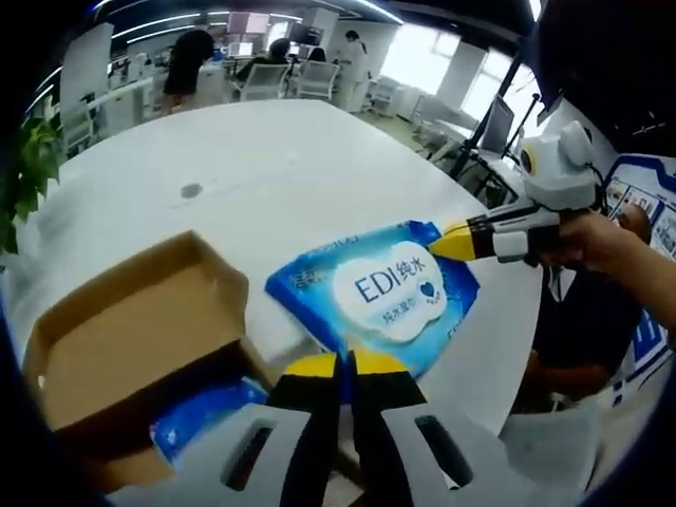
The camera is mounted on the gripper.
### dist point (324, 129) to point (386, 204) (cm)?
37.8 centimetres

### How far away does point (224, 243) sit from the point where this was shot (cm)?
26.7 centimetres

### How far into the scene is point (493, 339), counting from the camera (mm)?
281 millimetres

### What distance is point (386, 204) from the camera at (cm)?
42.5 centimetres

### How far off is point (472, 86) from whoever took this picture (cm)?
299.2 centimetres

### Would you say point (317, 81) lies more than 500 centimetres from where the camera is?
No

